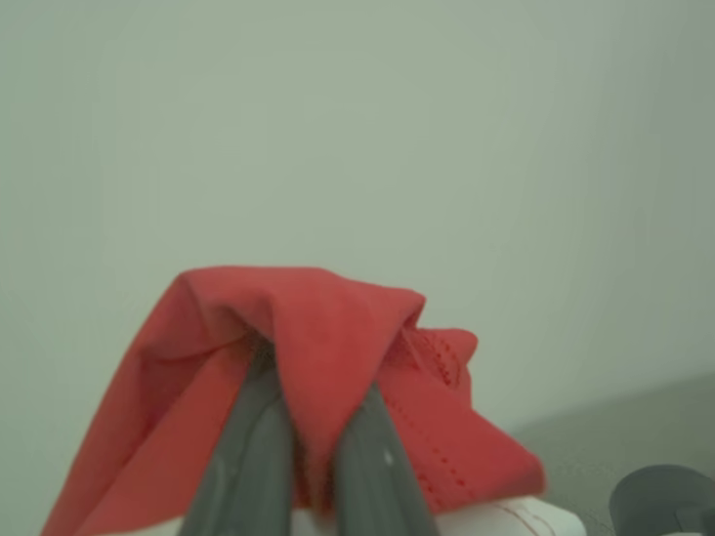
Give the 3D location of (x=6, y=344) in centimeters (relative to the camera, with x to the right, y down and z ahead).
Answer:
(-31.0, 6.7, 38.3)

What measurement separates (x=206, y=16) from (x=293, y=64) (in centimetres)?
9.0

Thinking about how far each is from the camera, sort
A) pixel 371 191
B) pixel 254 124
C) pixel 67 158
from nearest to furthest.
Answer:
pixel 67 158 < pixel 254 124 < pixel 371 191

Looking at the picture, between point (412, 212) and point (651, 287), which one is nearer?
point (412, 212)

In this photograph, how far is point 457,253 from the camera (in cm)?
61.3

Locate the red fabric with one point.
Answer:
(353, 326)

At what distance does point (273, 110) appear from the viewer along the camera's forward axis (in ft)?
1.506

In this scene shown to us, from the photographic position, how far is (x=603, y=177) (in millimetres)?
702

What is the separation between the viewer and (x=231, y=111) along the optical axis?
0.438 meters

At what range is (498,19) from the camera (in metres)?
0.557

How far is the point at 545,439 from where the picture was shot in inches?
26.91

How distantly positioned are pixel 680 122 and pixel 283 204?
2.075ft

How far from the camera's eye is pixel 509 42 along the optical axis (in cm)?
57.2

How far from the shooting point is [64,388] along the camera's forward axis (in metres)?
0.415

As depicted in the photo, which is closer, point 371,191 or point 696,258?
point 371,191

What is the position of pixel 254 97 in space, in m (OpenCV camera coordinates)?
(-0.097, -0.161, 0.446)

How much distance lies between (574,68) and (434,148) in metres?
0.229

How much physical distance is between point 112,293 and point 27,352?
0.299 ft
